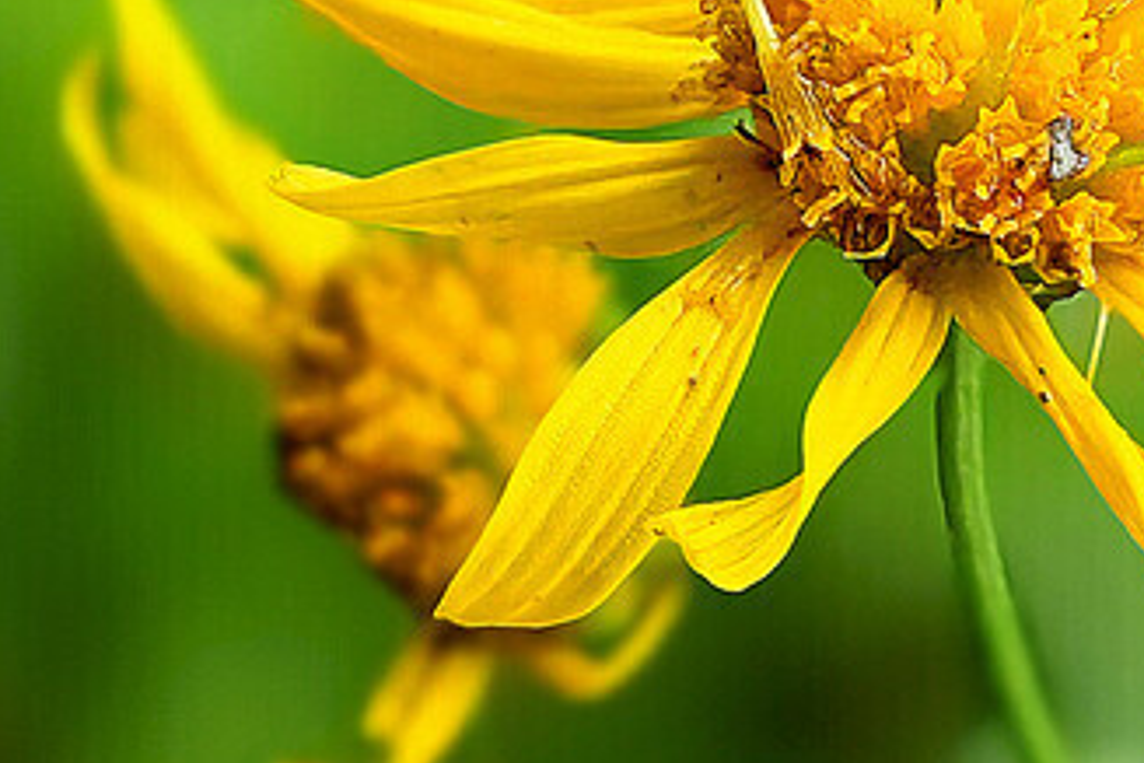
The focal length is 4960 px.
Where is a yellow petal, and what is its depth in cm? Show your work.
Location: (558, 190)
Edge pixels: (274, 187), (774, 190)
Apparent size = √((774 − 274)² + (190 − 187)²) = 500 px
Physical size ≈ 1.6 cm
Depth = focal length × physical size / apparent size = 4960 × 1.6 / 500 = 15.9 cm
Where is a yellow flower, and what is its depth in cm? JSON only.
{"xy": [998, 180], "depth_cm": 15.4}
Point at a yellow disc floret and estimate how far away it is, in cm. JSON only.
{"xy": [995, 61], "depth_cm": 15.6}
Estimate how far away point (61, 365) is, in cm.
25.1
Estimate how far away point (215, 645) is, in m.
0.245
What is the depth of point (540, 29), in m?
0.156
